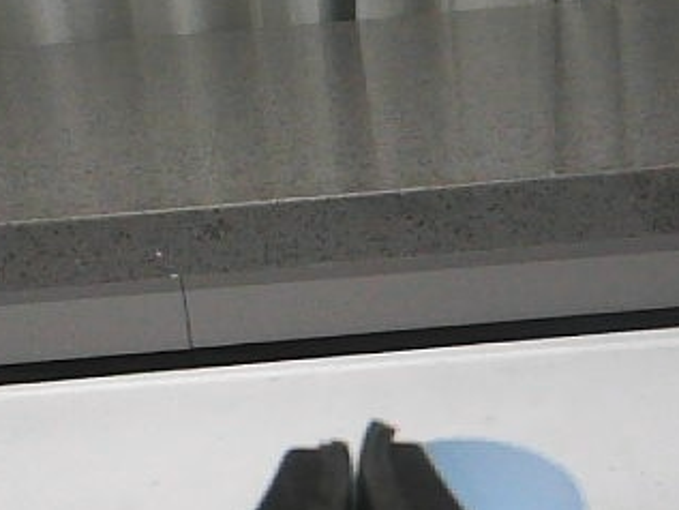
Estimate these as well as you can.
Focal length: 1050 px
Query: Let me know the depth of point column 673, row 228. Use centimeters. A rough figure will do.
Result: about 57 centimeters
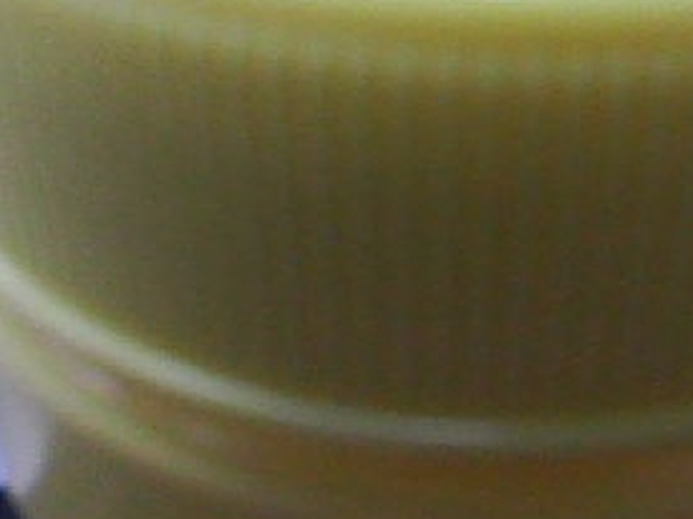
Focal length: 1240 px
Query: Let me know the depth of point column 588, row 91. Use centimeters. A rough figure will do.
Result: about 3 centimeters
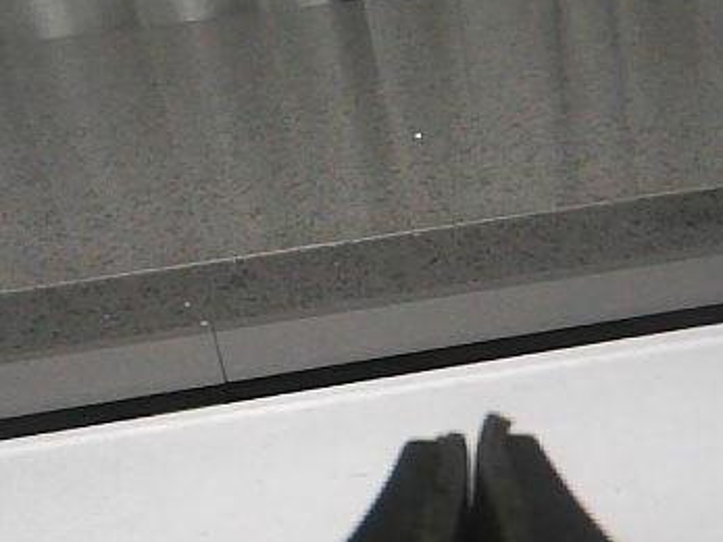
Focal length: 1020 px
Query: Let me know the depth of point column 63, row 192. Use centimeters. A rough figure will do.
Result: about 72 centimeters
